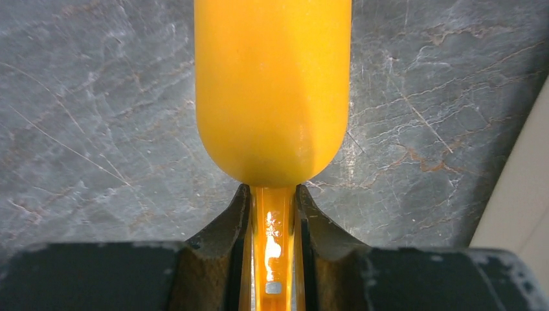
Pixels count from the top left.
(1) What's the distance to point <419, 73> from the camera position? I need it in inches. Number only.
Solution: 6.4
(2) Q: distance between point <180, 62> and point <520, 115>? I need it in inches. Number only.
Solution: 8.3
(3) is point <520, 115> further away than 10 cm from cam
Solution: Yes
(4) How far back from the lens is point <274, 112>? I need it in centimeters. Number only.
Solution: 9.5
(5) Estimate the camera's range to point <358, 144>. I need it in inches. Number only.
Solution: 7.1
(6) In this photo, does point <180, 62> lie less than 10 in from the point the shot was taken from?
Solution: Yes
